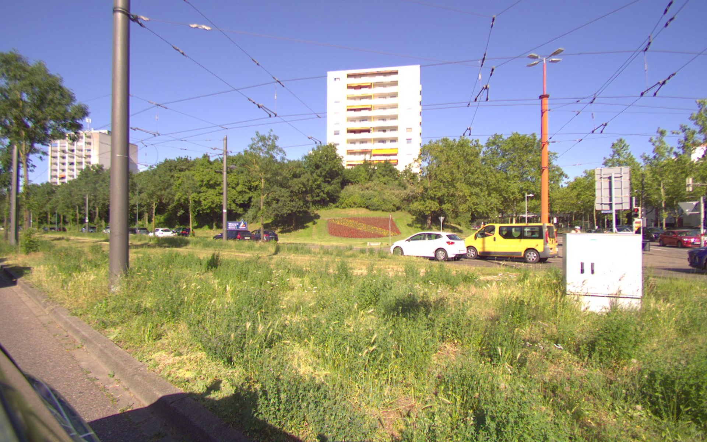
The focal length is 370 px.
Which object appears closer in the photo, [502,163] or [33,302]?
[33,302]

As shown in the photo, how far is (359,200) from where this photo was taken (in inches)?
2134

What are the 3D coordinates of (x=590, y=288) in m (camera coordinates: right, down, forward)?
(4.29, 1.19, 6.49)

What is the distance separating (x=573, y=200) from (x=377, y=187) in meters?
46.4

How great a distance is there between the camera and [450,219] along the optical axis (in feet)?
186

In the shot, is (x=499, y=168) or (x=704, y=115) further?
(x=499, y=168)

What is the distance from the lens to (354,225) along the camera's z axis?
48046 millimetres

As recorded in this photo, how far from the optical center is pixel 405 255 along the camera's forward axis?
19470 millimetres

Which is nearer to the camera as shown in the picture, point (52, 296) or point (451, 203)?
point (52, 296)

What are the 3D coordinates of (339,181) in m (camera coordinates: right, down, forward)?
(-1.23, -5.38, 53.63)

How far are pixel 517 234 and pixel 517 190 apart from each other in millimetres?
54903

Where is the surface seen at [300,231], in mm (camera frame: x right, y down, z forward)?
(-6088, 1415, 47323)

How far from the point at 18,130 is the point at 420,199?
38.6 metres

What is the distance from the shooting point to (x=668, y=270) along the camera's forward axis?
897cm

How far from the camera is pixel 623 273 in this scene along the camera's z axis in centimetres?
634

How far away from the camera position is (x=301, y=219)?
51.8 m

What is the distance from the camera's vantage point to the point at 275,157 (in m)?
25.2

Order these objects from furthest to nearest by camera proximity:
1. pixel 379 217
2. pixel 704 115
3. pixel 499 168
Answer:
pixel 499 168 > pixel 379 217 > pixel 704 115

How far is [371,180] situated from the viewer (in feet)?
204

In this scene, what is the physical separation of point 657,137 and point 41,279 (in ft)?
192

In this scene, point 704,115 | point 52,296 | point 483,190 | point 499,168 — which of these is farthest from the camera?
point 499,168

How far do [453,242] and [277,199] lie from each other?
29.3 meters

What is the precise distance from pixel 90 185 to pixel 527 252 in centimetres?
5564
